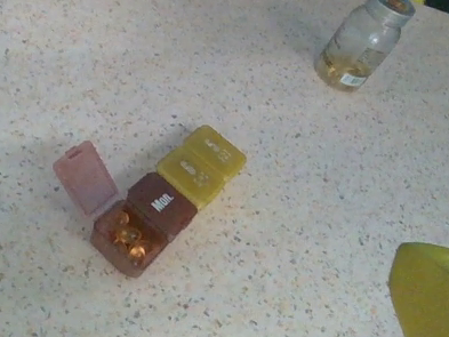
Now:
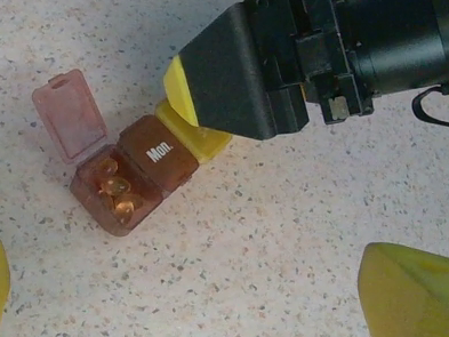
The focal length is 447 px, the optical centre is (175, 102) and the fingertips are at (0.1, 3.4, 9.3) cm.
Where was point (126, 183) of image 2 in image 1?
[137, 232]
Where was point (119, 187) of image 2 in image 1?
[131, 236]
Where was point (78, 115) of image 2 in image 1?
[91, 178]
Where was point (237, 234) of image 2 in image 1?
[236, 275]
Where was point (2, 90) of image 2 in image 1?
[31, 162]
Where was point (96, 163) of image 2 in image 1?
[110, 217]
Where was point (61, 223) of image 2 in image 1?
[81, 270]
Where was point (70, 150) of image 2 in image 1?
[87, 207]
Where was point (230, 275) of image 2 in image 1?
[232, 312]
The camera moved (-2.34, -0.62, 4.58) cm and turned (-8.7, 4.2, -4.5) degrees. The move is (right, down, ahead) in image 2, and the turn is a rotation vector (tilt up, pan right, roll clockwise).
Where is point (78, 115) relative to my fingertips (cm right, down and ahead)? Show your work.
In image 1: (91, 178)
Lens distortion: small
Corrected for the turn = (91, 178) rotated by (8.7, -4.2, 4.5) degrees = (55, 102)
Shift in x = 55 - 78 = -23 px
Pixels from centre = 55 - 175 = -120 px
Depth = (focal length * move right - pixels from centre * move ahead) / shift = (447 * (-2.34) - (-120) * 4.58) / (-23) = (-1045.98 - (-549.6)) / (-23) = -496.38 / (-23) = 21.6 cm
Right of the camera = (x - centre x) * depth / focal length = (78 - 175) * 21.6 / 447 = -4.7 cm
Down from the camera = (y - centre y) * depth / focal length = (115 - 102) * 21.6 / 447 = 0.6 cm
Offset = (right, down, depth) - fingertips = (-4.7, 0.6, 21.6) - (0.1, 3.4, 9.3) = (-4.8, -2.8, 12.3) cm
Between the fingers? no
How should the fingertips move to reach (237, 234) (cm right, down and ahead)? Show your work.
In image 1: (236, 275)
Lens distortion: small
Corrected for the turn = (236, 275) rotated by (8.7, -4.2, 4.5) degrees = (190, 203)
Shift in x = 190 - 237 = -47 px
Pixels from centre = 190 - 175 = 15 px
Depth = (focal length * move right - pixels from centre * move ahead) / shift = (447 * (-2.34) - 15 * 4.58) / (-47) = (-1045.98 - 68.7) / (-47) = -1114.68 / (-47) = 23.7 cm
Right of the camera = (x - centre x) * depth / focal length = (237 - 175) * 23.7 / 447 = 3.3 cm
Down from the camera = (y - centre y) * depth / focal length = (234 - 102) * 23.7 / 447 = 7.0 cm
Offset = (right, down, depth) - fingertips = (3.3, 7.0, 23.7) - (0.1, 3.4, 9.3) = (3.2, 3.6, 14.4) cm
Between the fingers? no
